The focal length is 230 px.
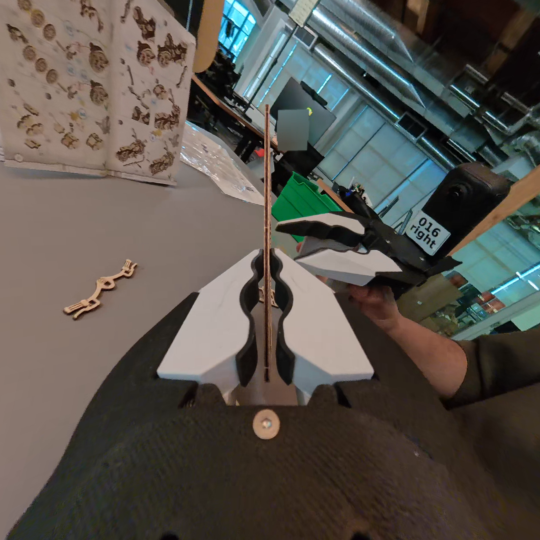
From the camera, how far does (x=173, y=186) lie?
316mm

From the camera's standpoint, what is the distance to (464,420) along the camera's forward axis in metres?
0.269

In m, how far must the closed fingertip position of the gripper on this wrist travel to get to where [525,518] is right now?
0.280

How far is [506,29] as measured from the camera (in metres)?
2.556

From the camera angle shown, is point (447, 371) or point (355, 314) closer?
point (355, 314)

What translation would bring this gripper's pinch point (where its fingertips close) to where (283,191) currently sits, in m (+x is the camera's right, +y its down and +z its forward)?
(0.030, -0.161, 0.358)

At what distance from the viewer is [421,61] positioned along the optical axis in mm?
3415

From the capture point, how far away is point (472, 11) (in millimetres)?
2693

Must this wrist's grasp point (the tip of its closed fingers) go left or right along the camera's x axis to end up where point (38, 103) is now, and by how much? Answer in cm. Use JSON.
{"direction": "left", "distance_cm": 17.0}

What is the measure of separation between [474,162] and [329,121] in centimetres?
574.5

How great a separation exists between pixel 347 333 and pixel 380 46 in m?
5.446

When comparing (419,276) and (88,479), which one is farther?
(419,276)

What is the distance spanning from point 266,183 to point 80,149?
18.8cm

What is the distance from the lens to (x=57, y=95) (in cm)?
17.6

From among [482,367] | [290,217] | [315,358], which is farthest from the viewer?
[290,217]

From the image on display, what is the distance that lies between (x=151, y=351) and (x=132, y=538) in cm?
4.1

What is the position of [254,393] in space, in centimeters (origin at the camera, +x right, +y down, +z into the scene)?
(-1.2, 9.6, 17.7)

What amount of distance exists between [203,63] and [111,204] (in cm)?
24.2

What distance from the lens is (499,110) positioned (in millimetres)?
3166

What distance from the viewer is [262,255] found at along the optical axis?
0.406 ft

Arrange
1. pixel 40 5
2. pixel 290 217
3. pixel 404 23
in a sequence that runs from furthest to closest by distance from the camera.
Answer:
pixel 404 23, pixel 290 217, pixel 40 5

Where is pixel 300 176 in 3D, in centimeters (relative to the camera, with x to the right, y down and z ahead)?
(7.3, -22.0, 53.6)

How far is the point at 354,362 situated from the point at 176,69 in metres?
0.340

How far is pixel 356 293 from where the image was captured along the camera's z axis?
22.4 centimetres

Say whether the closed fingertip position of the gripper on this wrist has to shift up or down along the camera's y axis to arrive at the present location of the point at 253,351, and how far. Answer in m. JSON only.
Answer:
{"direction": "down", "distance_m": 0.043}

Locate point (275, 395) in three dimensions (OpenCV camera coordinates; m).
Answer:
(0.004, 0.104, 0.188)

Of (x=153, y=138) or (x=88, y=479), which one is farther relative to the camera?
(x=153, y=138)
